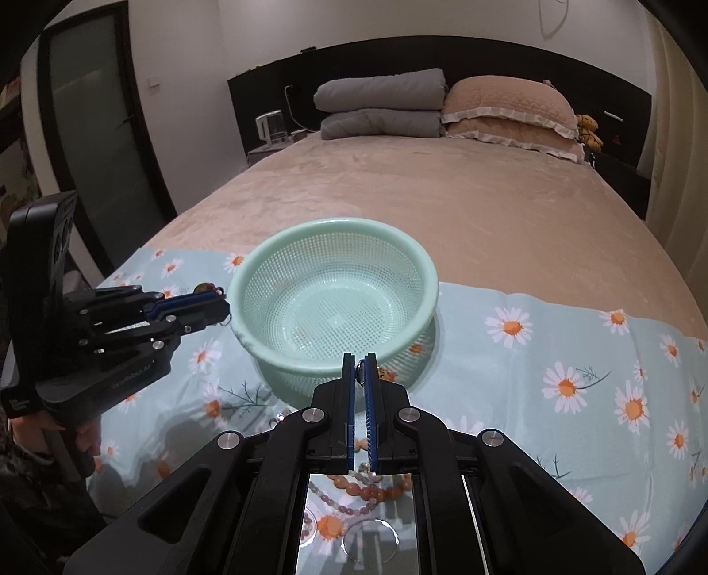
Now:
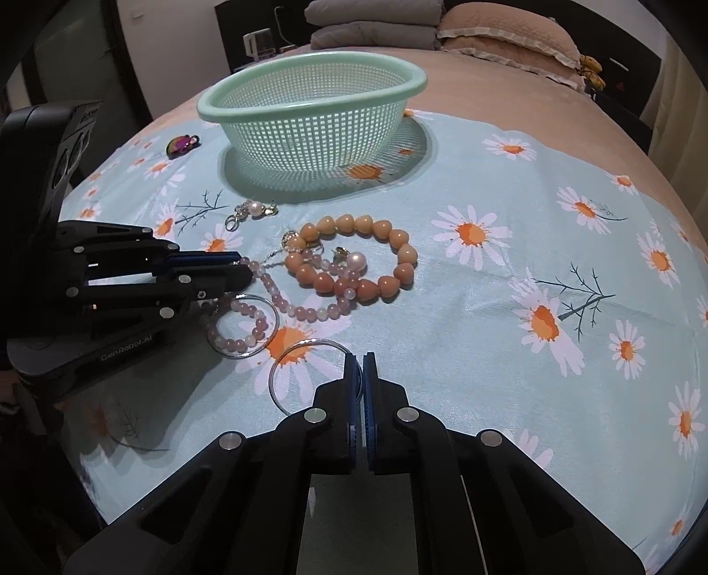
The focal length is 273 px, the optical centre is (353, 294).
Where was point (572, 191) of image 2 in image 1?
[559, 366]
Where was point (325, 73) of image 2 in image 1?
[340, 241]
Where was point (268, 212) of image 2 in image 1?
hidden
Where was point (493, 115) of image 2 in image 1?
[499, 263]
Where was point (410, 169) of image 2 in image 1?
[419, 374]
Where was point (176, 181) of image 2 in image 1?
[212, 356]
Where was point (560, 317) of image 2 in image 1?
hidden
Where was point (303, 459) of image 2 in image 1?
on the gripper
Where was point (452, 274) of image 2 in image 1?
hidden
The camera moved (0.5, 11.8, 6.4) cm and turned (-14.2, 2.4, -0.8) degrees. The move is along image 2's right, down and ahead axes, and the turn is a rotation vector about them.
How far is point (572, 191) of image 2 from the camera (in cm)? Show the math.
In image 1: (559, 366)
Lens distortion: too large to triangulate
Estimated depth ~ 17.8 cm
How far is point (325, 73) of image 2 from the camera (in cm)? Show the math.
In image 1: (340, 241)
Lens distortion: too large to triangulate
Estimated depth ~ 24.5 cm
